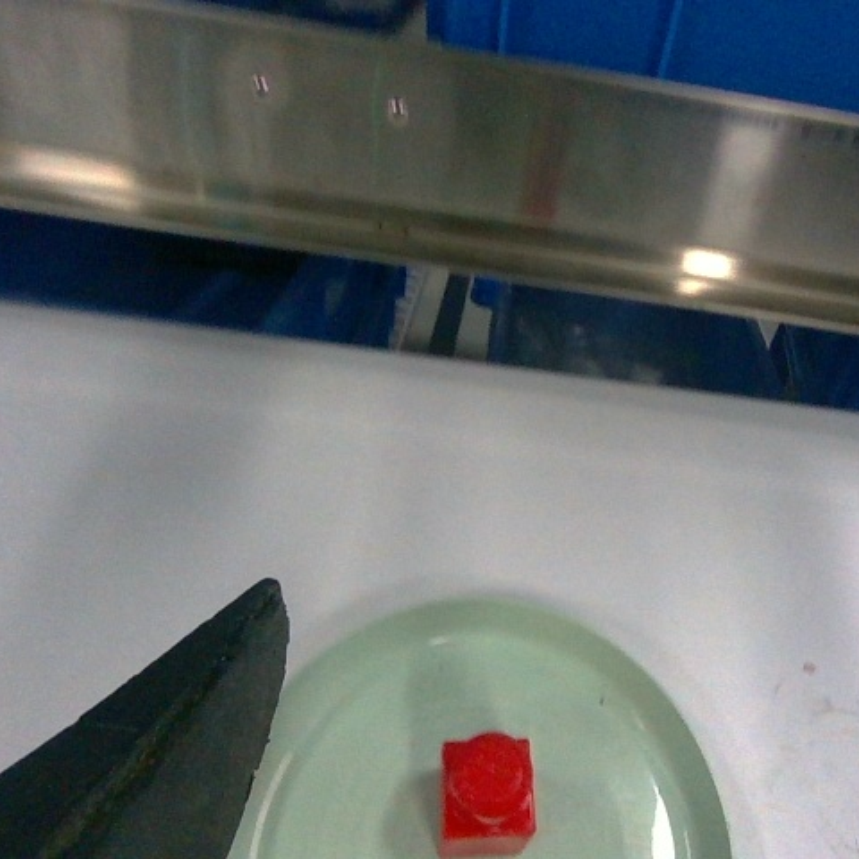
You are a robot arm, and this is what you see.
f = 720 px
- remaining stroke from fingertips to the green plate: 12.5 centimetres.
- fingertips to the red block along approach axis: 6.7 centimetres.
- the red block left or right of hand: Left.
